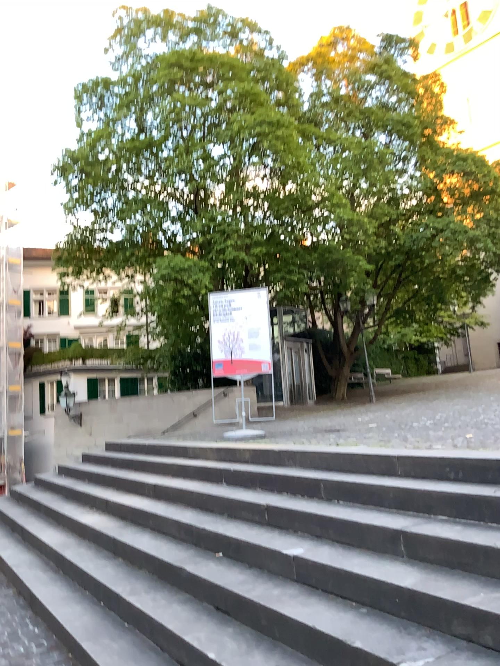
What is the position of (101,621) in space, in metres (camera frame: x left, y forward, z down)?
(0.93, 3.50, 1.87)

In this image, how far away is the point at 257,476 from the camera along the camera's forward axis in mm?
4684

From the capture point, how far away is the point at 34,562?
4805 mm

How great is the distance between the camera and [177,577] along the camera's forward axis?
360cm

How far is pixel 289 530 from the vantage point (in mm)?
3621

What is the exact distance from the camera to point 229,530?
3.79 m

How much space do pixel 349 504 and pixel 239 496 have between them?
3.75ft

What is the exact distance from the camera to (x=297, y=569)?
306cm

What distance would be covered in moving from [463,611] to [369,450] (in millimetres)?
1960

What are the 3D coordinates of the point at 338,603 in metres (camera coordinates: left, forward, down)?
(-0.43, 2.65, 1.33)

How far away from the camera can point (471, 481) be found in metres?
3.25

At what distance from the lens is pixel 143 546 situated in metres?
4.15

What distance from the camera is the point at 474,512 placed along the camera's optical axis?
2.87 meters

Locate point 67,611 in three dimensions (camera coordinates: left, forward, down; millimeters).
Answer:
(1221, 3729, 1926)
